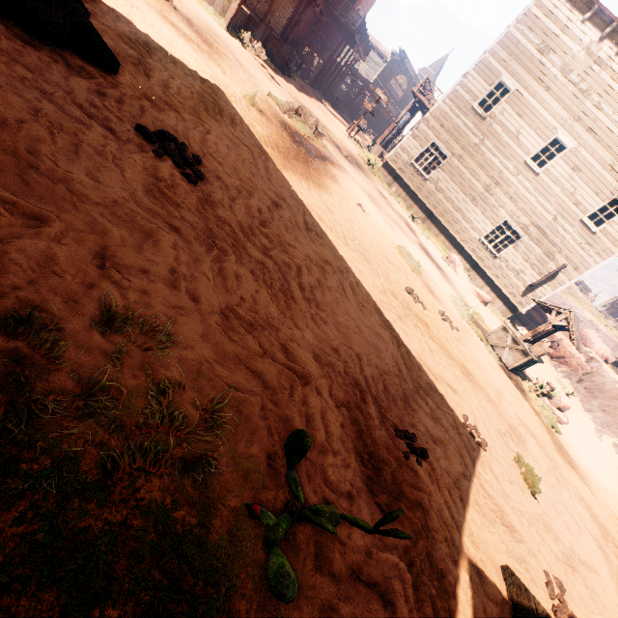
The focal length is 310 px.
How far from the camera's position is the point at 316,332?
329 centimetres

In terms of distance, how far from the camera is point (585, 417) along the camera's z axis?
566 inches

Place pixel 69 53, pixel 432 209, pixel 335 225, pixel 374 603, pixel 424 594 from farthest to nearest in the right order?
1. pixel 432 209
2. pixel 335 225
3. pixel 69 53
4. pixel 424 594
5. pixel 374 603

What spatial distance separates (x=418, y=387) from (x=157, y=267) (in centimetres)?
368

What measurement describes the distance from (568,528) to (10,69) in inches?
345

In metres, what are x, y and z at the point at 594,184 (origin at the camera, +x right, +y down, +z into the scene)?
(13.80, -6.00, 14.95)

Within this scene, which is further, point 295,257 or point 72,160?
point 295,257

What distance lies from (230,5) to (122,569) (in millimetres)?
18995

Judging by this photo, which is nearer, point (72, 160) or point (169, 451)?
point (169, 451)

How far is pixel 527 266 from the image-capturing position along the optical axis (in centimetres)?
1688

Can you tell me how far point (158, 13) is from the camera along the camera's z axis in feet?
23.7

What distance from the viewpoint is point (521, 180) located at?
53.0 feet

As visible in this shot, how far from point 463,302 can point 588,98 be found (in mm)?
12132

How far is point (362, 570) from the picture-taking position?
1.77m

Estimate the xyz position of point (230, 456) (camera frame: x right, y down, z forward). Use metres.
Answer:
(-0.42, 0.78, 1.63)

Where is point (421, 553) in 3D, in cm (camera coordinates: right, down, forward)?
(83, 181, 229)

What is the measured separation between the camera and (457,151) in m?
17.2

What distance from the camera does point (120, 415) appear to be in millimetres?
1399

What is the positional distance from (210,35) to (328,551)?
44.6ft

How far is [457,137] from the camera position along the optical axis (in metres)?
17.0

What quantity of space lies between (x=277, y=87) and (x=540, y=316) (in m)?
24.6

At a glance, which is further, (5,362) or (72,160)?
(72,160)

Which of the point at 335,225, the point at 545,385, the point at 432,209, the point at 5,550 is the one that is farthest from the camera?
the point at 432,209
